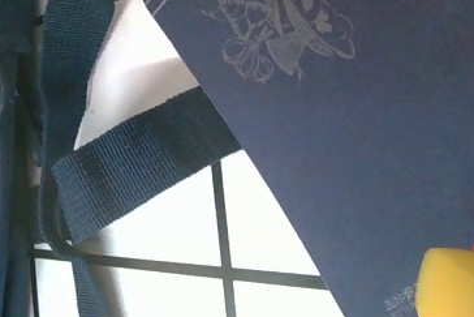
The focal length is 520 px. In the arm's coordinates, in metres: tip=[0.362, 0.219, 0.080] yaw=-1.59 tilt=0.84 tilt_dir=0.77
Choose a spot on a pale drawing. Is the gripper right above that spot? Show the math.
Pale drawing: at (306, 16)
Going straight down, the gripper lands at: (305, 230)
Offset right in the image ≈ 0.003 m
Offset up in the image ≈ 0.057 m
Image right, in the arm's axes = (cos(yaw), sin(yaw)) = (cos(-1.59), sin(-1.59)) = (-0.019, -1.000)
Image up, in the arm's axes = (-sin(yaw), cos(yaw)) = (1.000, -0.019)
Move = offset right × image right + offset up × image up = 0.003 × (-0.019, -1.000) + 0.057 × (1.000, -0.019) = (0.057, -0.004) m
Target = tip + move = (0.362, 0.219) + (0.057, -0.004) = (0.419, 0.215) m
Distance to move = √(0.057² + (-0.004)²) = 0.057 m
Lined up (within 0.02 m)? 0.057 ≥ 0.02, so no
